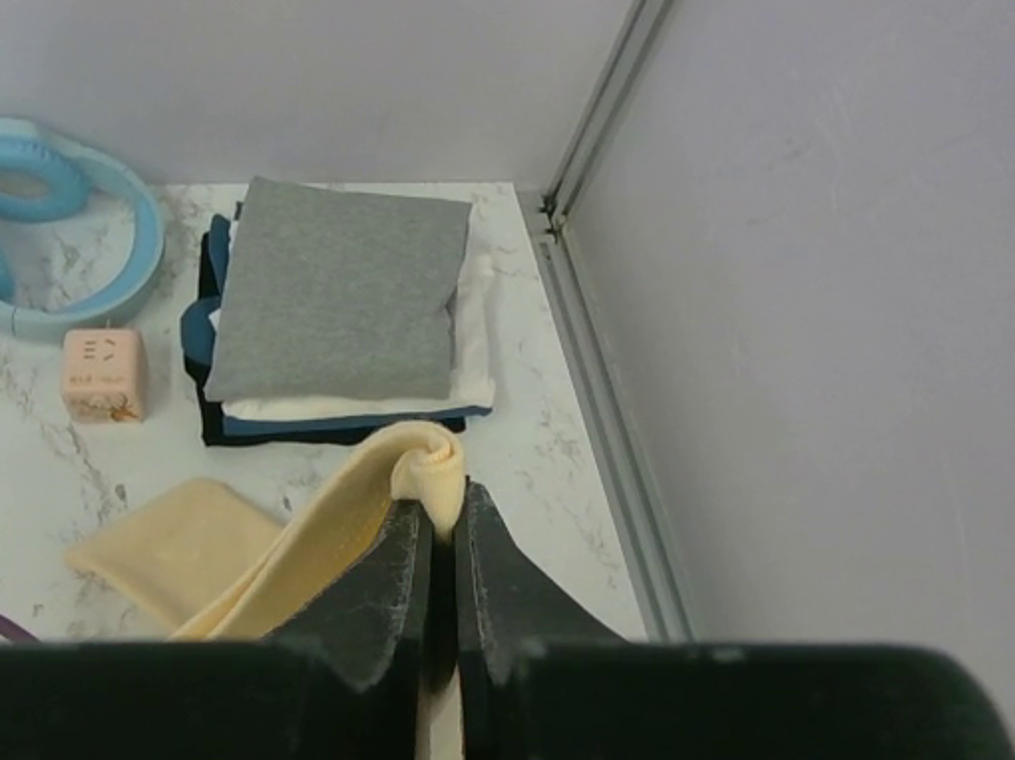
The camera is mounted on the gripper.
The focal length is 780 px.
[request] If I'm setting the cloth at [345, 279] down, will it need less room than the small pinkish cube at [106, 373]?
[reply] no
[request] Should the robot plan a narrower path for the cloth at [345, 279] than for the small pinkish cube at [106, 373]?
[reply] no
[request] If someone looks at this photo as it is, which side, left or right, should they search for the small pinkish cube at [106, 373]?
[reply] left
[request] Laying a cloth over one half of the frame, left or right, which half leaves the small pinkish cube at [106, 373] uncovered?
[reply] right
